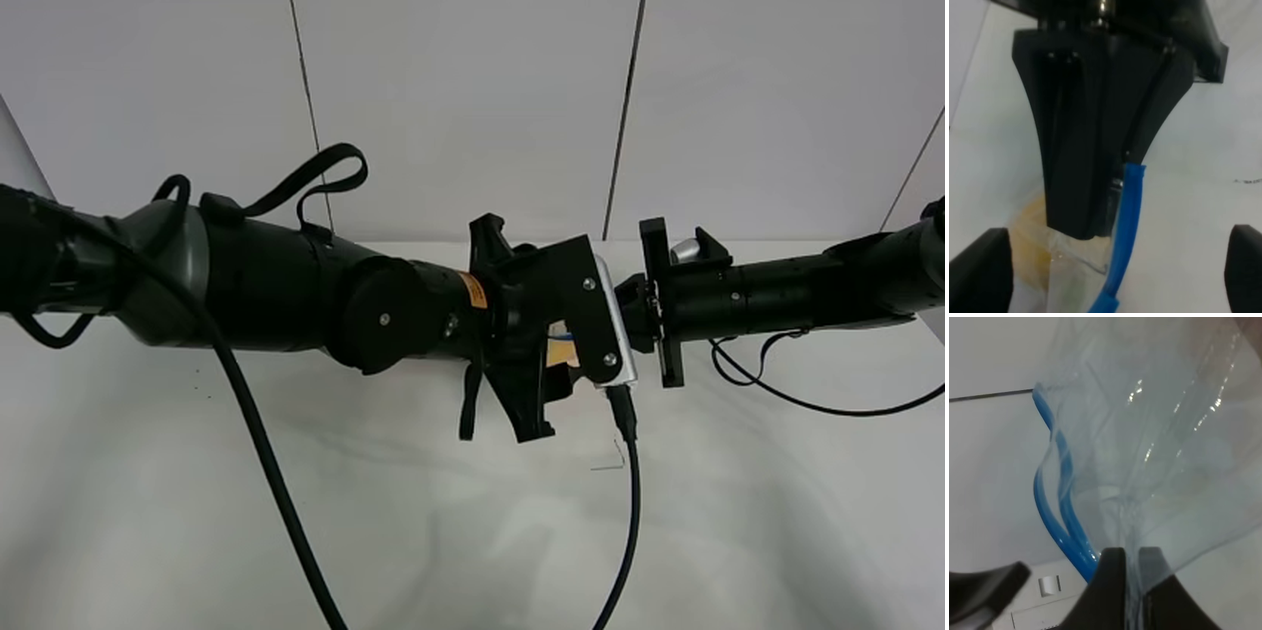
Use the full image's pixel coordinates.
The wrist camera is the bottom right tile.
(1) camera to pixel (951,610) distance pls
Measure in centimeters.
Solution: Depth: 8.6 cm.
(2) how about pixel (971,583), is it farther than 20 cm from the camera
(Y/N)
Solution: N
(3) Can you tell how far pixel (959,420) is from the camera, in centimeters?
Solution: Estimated at 65.1 cm.
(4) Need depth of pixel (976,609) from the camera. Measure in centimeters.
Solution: The camera is 9.1 cm from pixel (976,609).
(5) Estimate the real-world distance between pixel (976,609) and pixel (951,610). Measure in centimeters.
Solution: My estimate is 0.7 cm.
